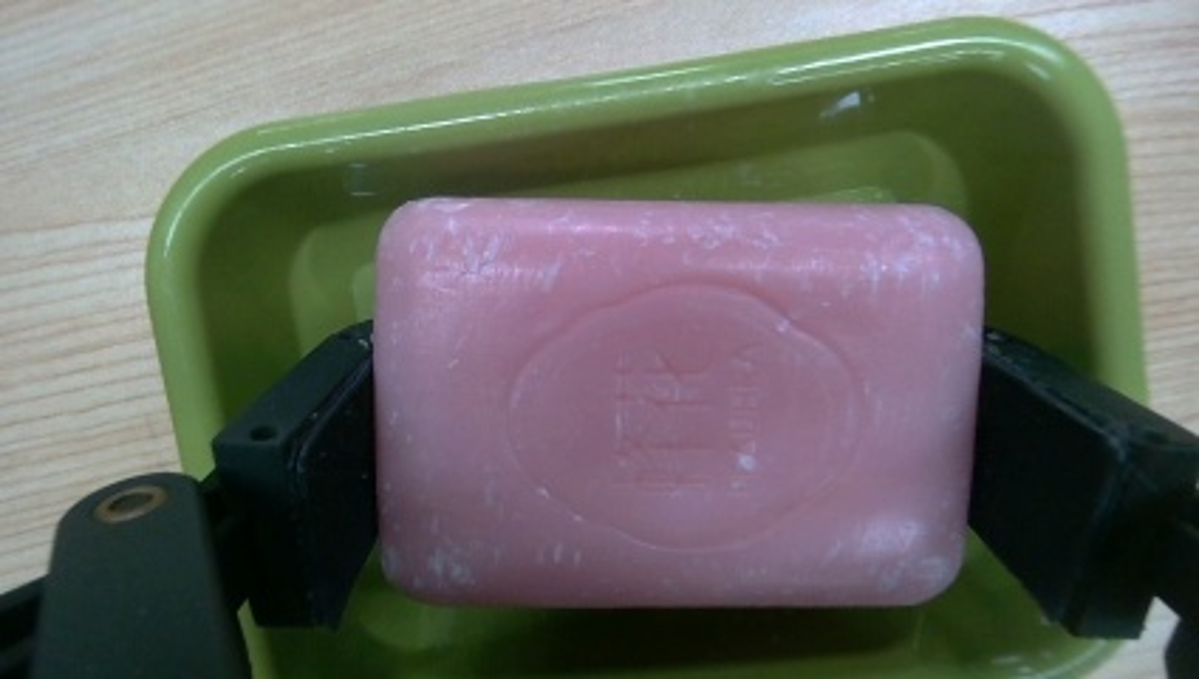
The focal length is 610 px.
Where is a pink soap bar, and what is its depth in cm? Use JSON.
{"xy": [677, 374], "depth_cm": 7.0}
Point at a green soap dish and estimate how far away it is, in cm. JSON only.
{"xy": [951, 114], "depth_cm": 8.8}
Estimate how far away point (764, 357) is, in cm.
7.0
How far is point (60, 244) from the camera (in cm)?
11.3
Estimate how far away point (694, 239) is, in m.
0.068
